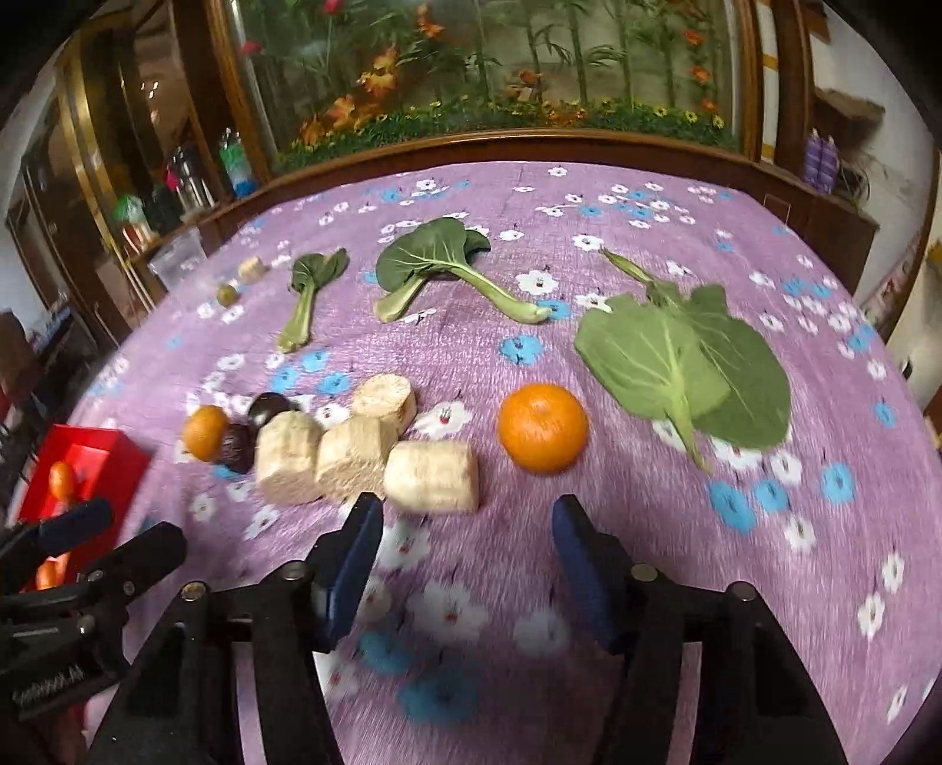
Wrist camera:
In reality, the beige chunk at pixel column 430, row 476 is 3.4 cm wide.
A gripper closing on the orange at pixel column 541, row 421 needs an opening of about 3.3 cm.
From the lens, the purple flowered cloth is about 10.2 cm away.
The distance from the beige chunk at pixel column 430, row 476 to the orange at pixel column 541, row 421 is 4.5 cm.
